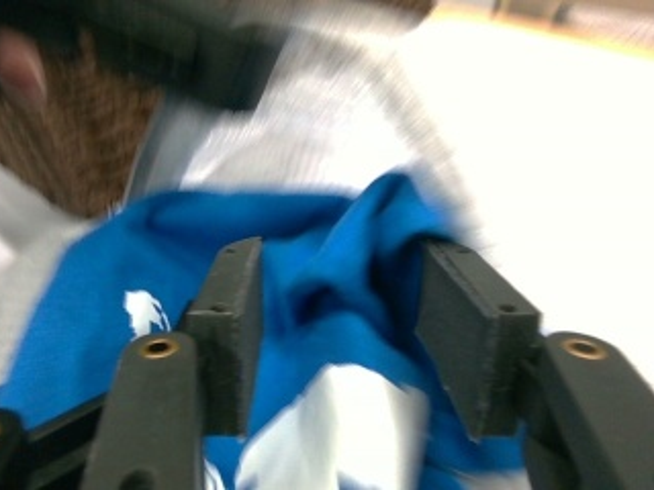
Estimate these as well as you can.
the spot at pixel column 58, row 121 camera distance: 19.1 cm
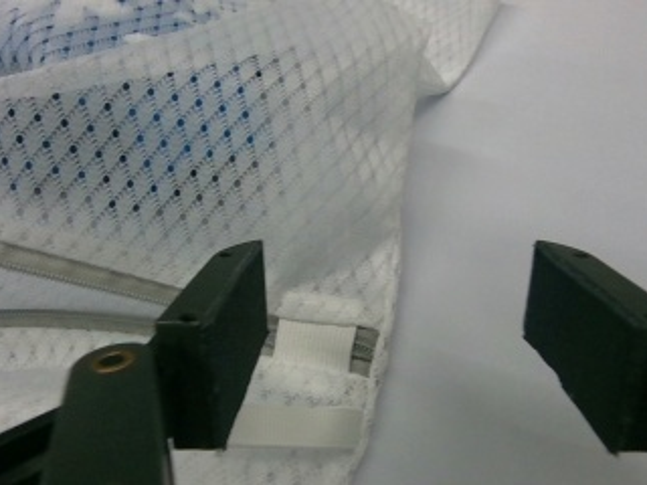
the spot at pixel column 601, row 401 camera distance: 7.2 cm
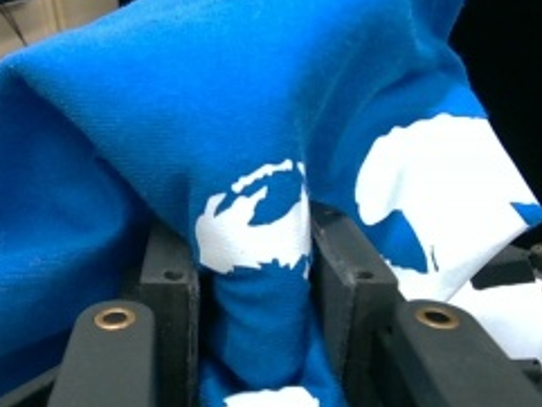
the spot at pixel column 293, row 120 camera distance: 8.5 cm
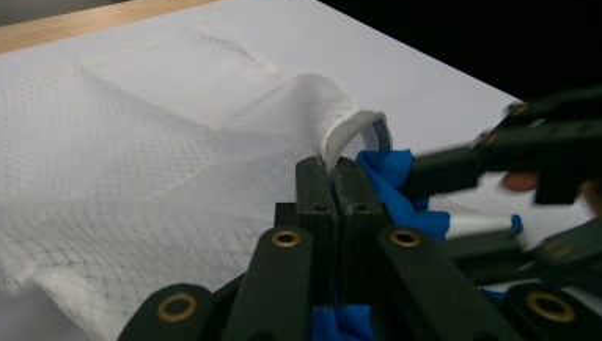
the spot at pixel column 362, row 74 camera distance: 36.5 cm
